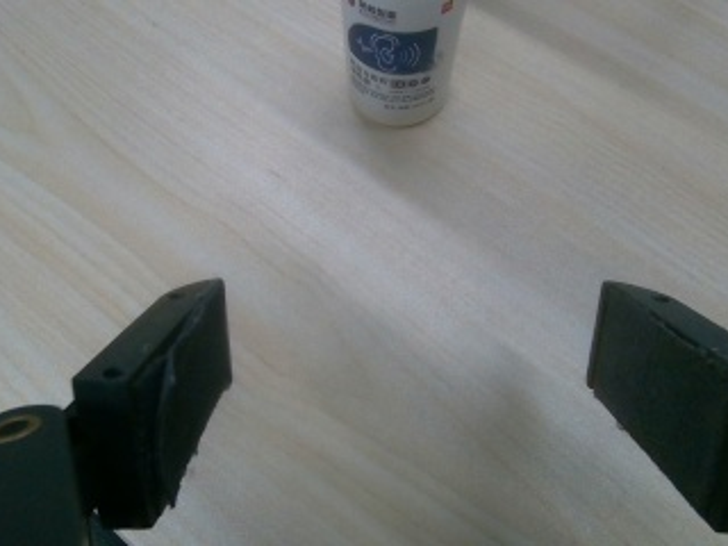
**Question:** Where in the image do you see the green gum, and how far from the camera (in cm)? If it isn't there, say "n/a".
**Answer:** n/a

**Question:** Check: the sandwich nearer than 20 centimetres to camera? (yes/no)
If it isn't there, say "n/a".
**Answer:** n/a

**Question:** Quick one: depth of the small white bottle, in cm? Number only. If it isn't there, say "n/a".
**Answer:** 11.8

